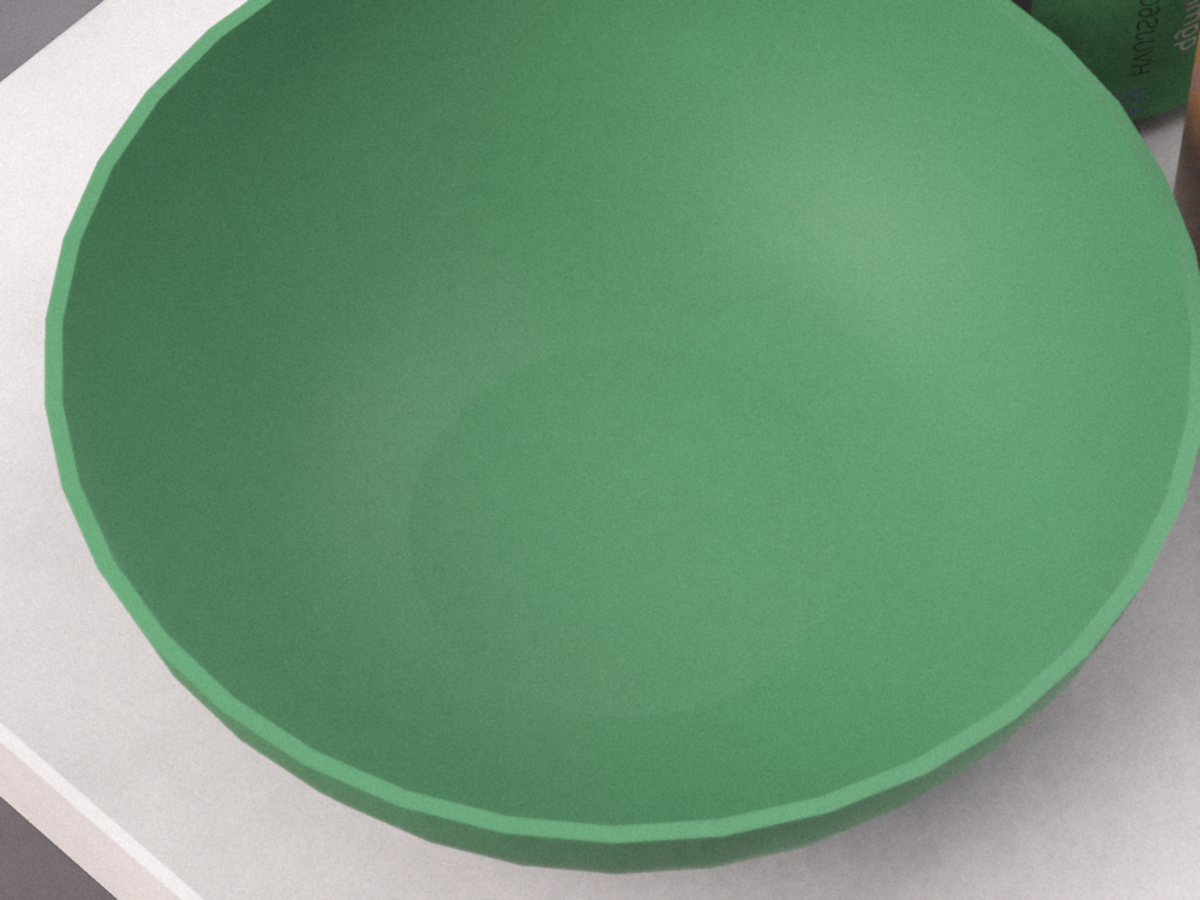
The distance from the camera to the bowl near (625, 404) comes out to 78.2cm.
The depth of the surface at (1116, 11) is 78.5cm.
The distance from the camera to the surface at (523, 794) comes out to 72.7cm.
The picture puts the surface at (37, 708) at a depth of 75.3cm.
Looking through the camera, the surface at (911, 488) is about 76.8cm away.
Measured from the camera, the surface at (1011, 756) is 74.6cm away.
The surface at (722, 588) has a depth from the camera of 76.0cm.
